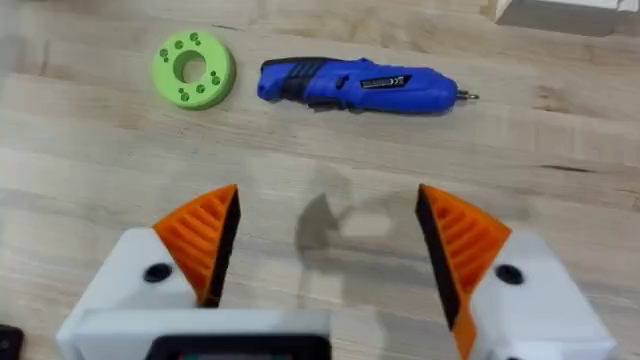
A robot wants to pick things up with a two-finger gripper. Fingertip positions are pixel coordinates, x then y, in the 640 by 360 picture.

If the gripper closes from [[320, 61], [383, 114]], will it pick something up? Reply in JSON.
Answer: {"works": false, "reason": "too_narrow"}

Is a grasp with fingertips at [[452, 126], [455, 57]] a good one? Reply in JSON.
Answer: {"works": false, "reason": "slips"}

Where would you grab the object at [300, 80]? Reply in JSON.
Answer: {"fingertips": [[352, 121], [357, 54]]}

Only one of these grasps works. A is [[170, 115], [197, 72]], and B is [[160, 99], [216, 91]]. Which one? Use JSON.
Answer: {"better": "A", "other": "finger_hits_object"}

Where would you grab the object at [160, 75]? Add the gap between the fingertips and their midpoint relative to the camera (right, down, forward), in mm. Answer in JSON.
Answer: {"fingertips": [[196, 73], [227, 36]], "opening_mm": 55, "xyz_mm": [-129, -137, 418]}

